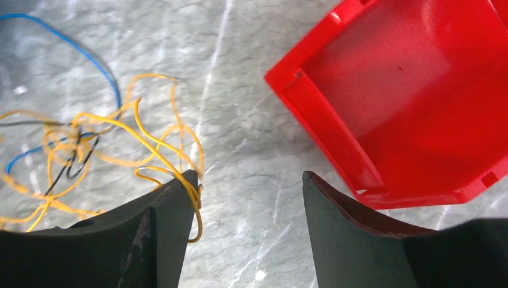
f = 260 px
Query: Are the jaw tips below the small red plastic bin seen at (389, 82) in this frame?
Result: Yes.
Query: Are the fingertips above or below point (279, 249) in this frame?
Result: In the frame, the fingertips are above point (279, 249).
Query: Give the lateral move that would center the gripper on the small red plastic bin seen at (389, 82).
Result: Around 10.7 centimetres right.
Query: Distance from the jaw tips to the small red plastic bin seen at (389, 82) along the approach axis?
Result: I'd say 8.4 centimetres.
